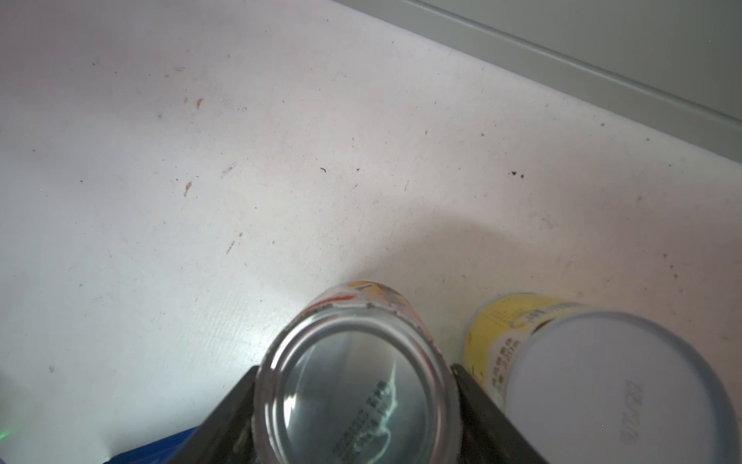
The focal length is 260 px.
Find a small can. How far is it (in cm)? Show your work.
Position in the image: (325, 405)
Edge pixels: (258, 372), (451, 372)
Apparent span = 451 - 258 = 193 px
Actual span ≈ 5.8 cm
Depth = focal length × actual span / apparent span = 260 × 5.8 / 193 = 7.8 cm
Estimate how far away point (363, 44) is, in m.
0.19
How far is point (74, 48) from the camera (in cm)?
22.6
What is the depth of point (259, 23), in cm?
20.2
